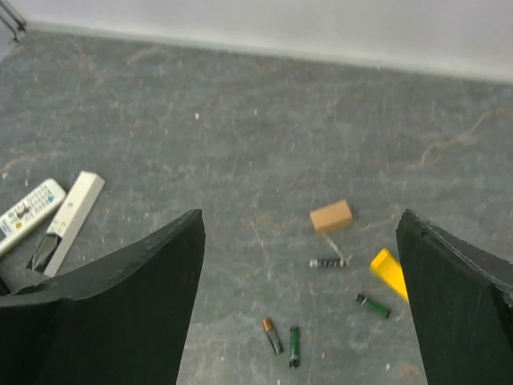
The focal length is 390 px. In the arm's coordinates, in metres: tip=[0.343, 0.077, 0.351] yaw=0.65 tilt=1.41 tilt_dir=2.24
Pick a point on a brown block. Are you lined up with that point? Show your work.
Brown block: pixel (331, 216)
Where the gripper would land, going straight down: (338, 334)
Error right in the image ≈ -0.002 m
Error up in the image ≈ 0.137 m
Image right, in the arm's axes = (cos(yaw), sin(yaw)) = (cos(0.65), sin(0.65)) = (0.796, 0.605)
Image up, in the arm's axes = (-sin(yaw), cos(yaw)) = (-0.605, 0.796)
Move = error right × image right + error up × image up = -0.002 × (0.796, 0.605) + 0.137 × (-0.605, 0.796) = (-0.084, 0.108) m
Goal = tip + move = (0.343, 0.077) + (-0.084, 0.108) = (0.259, 0.185) m
Length of the move = √((-0.084)² + 0.108²) = 0.137 m
Lined up (within 0.02 m)? 0.137 ≥ 0.02, so no
